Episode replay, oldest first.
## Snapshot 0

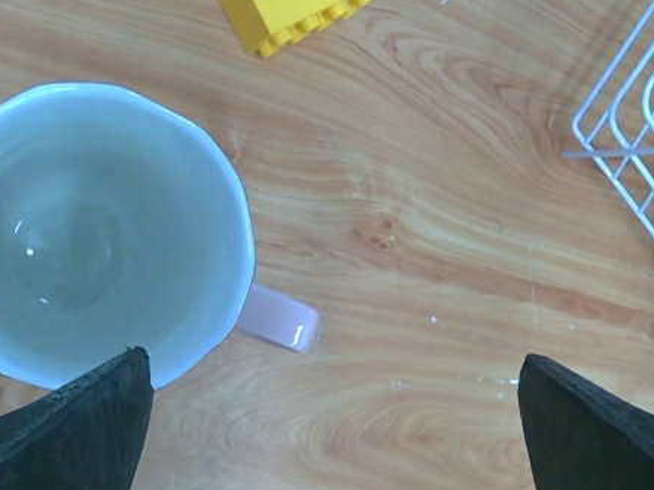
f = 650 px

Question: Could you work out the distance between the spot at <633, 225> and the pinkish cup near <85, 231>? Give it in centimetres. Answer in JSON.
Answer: {"value_cm": 33.8}

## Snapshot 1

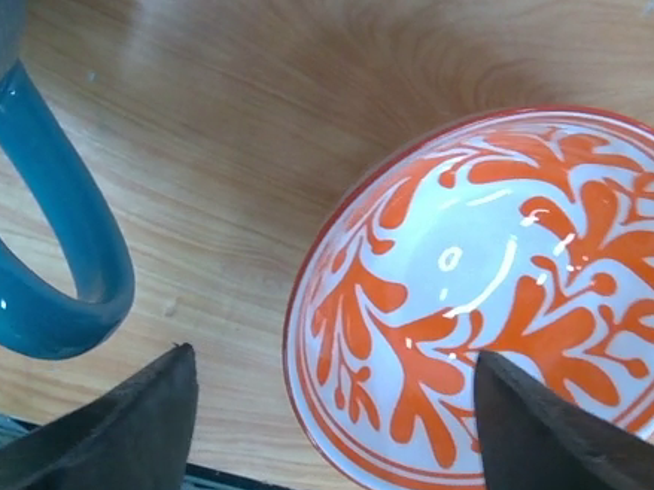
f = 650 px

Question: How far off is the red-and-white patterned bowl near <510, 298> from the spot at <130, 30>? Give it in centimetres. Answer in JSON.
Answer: {"value_cm": 13.5}

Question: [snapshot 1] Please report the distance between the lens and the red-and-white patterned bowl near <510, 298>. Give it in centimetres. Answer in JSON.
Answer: {"value_cm": 20.3}

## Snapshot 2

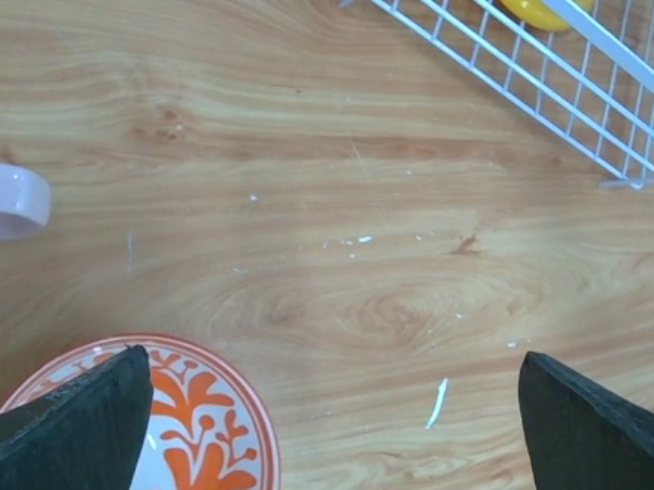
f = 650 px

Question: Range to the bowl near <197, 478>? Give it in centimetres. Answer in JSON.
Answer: {"value_cm": 28.1}

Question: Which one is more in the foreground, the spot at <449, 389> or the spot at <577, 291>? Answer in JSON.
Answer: {"value": "spot at <449, 389>"}

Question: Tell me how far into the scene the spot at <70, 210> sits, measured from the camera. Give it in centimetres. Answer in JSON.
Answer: {"value_cm": 29.8}

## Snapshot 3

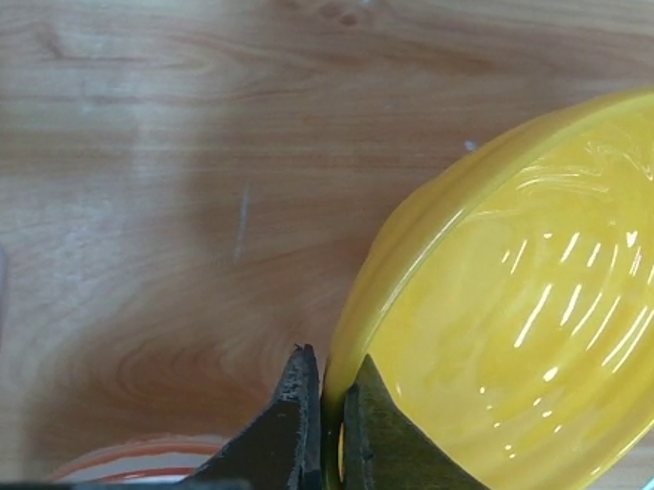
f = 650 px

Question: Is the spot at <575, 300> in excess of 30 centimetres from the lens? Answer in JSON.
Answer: {"value": false}

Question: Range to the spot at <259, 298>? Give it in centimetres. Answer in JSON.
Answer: {"value_cm": 19.5}

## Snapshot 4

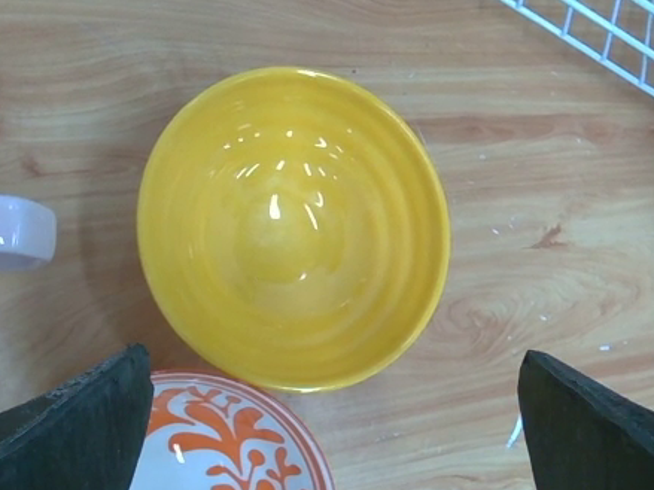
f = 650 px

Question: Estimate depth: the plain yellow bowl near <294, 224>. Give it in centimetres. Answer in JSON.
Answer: {"value_cm": 28.0}

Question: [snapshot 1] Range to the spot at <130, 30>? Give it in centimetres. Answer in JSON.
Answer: {"value_cm": 17.3}

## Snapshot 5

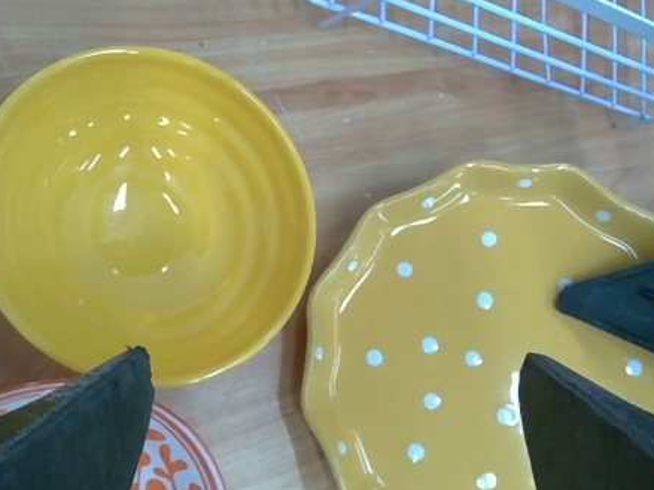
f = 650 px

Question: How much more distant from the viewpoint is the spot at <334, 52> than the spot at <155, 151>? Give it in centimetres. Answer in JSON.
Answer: {"value_cm": 8.1}

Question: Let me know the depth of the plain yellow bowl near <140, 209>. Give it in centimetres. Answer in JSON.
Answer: {"value_cm": 26.3}

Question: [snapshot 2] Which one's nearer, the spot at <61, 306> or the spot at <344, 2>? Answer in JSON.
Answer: {"value": "spot at <61, 306>"}

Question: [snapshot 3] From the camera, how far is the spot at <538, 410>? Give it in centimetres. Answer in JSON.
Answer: {"value_cm": 17.9}

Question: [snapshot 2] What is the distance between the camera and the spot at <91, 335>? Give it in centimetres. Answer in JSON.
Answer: {"value_cm": 29.2}

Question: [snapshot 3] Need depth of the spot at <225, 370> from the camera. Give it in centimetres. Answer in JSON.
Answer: {"value_cm": 19.9}

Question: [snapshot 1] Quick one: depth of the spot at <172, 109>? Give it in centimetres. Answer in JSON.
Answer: {"value_cm": 18.3}

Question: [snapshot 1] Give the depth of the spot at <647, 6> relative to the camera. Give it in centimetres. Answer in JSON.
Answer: {"value_cm": 18.8}

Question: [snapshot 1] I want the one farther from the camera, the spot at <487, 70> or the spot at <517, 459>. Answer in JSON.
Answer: {"value": "spot at <487, 70>"}

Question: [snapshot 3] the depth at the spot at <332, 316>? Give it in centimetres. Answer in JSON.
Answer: {"value_cm": 20.0}

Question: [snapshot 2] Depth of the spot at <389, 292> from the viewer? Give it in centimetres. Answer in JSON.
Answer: {"value_cm": 37.2}

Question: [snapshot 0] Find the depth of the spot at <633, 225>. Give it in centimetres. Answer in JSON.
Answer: {"value_cm": 42.0}

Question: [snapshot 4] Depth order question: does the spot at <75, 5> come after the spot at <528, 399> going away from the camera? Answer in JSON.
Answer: {"value": true}

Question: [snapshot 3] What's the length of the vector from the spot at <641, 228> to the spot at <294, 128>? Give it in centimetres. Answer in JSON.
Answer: {"value_cm": 9.7}

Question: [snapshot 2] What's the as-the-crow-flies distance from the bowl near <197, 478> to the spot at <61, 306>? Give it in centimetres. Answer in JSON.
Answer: {"value_cm": 9.8}

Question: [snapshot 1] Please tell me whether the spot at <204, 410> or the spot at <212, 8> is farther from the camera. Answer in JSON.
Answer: {"value": "spot at <204, 410>"}

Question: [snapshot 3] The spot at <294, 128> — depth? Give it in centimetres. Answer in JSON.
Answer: {"value_cm": 18.1}

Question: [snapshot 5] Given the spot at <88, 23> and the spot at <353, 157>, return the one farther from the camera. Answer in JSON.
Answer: {"value": "spot at <353, 157>"}

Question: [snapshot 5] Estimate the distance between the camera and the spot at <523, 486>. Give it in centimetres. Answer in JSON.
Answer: {"value_cm": 29.7}

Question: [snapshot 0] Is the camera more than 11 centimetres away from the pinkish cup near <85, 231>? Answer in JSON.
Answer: {"value": true}

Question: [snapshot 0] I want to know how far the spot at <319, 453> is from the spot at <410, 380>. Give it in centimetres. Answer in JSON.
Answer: {"value_cm": 6.3}

